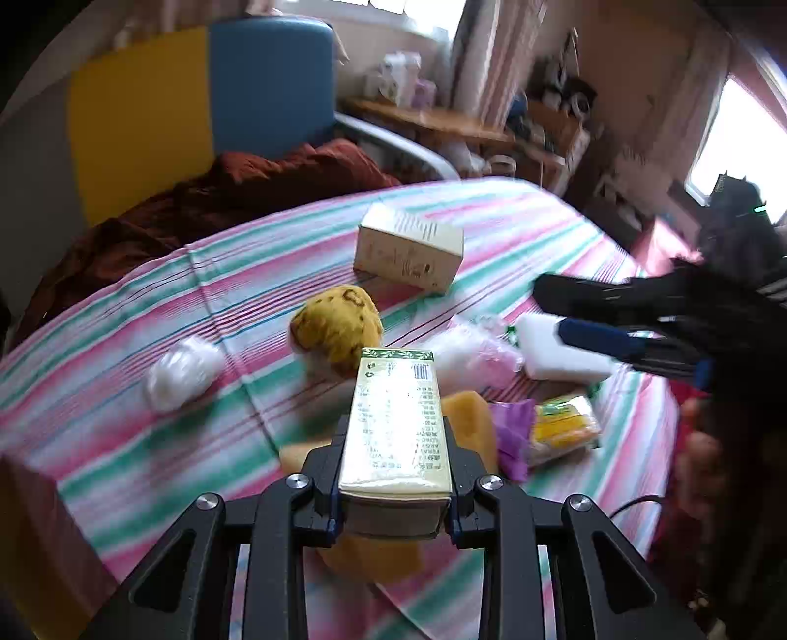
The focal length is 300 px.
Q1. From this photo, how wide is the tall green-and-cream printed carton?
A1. About 1.2 in.

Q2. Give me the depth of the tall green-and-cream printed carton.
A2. About 3.6 in.

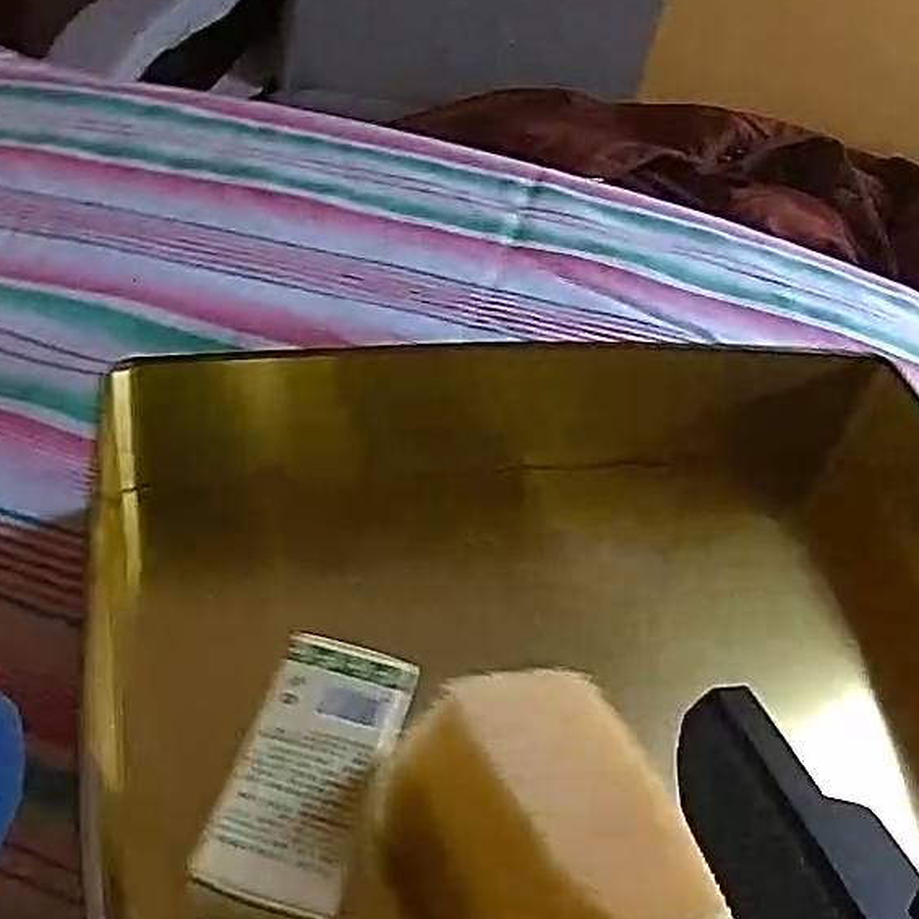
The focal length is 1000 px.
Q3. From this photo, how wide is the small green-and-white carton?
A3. About 1.2 in.

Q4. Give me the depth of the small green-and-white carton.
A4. About 8.2 in.

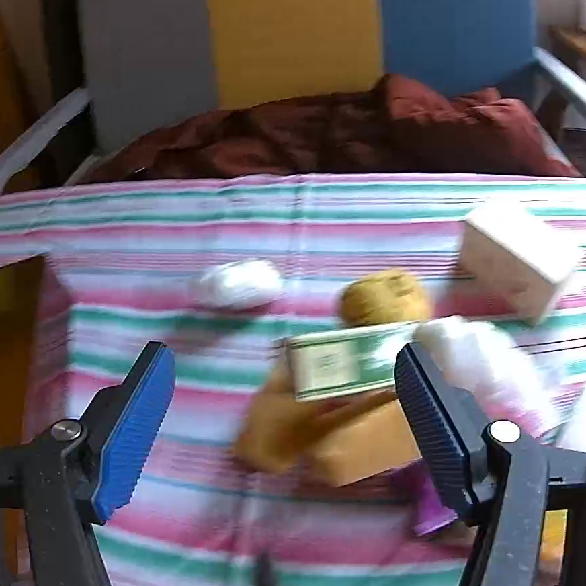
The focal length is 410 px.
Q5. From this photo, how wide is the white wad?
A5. About 1.5 in.

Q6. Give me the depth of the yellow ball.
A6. About 9.6 in.

